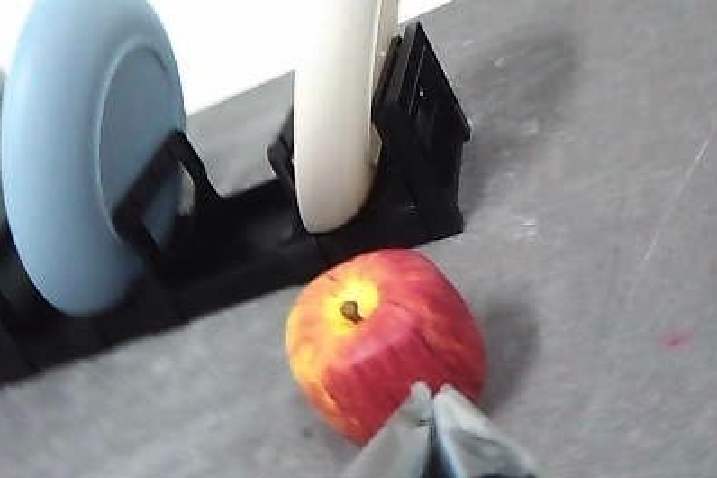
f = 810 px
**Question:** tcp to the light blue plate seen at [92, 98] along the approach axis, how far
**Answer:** Close to 29.3 cm.

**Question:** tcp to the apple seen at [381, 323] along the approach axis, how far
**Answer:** Close to 13.7 cm.

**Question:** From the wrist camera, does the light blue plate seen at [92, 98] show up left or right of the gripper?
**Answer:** My answer: left.

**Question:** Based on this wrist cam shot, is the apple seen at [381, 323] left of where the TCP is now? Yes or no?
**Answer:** yes

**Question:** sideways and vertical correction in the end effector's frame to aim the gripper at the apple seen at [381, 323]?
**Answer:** The gripper should go 1.8 cm left and 5.0 cm down.

